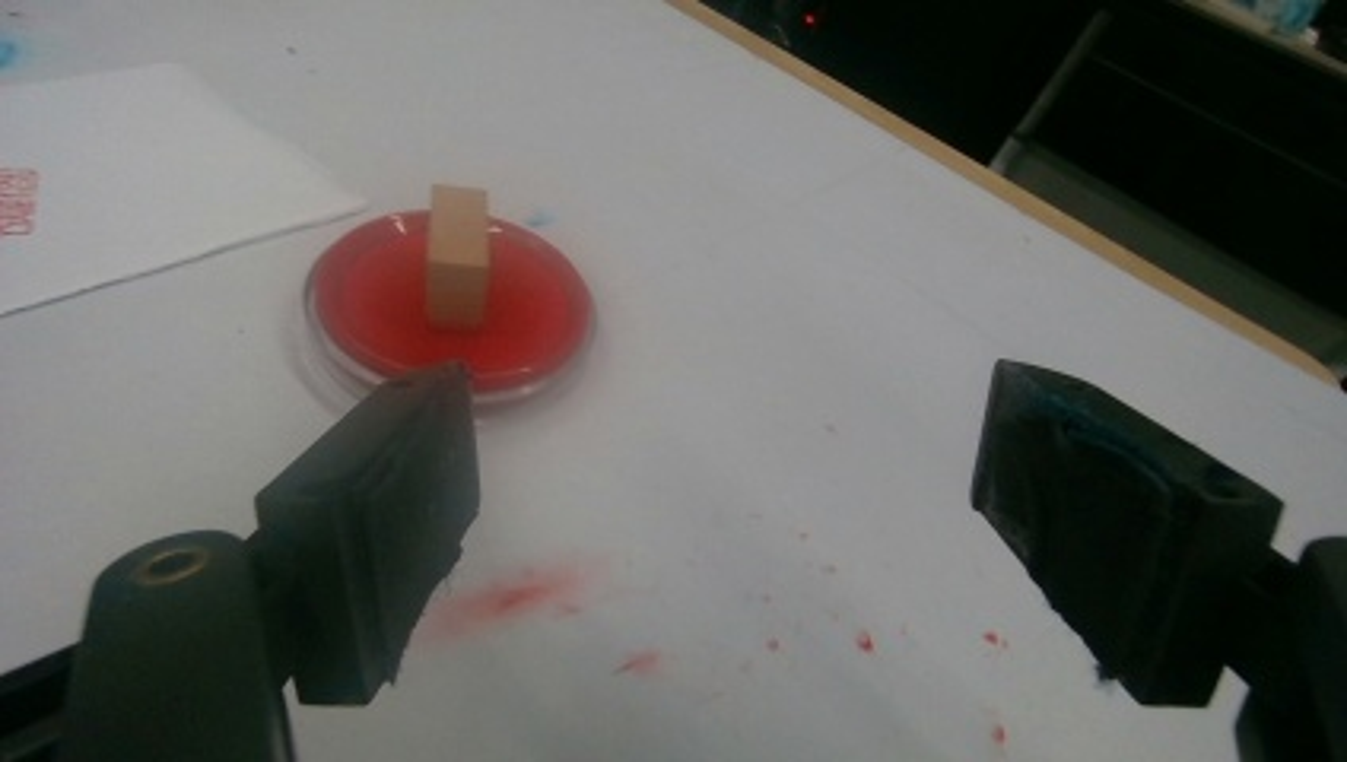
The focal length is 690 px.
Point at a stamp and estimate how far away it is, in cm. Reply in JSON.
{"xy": [459, 252], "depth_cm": 17.4}
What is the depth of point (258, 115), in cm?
25.4
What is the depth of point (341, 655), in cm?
6.5
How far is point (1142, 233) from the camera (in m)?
1.443
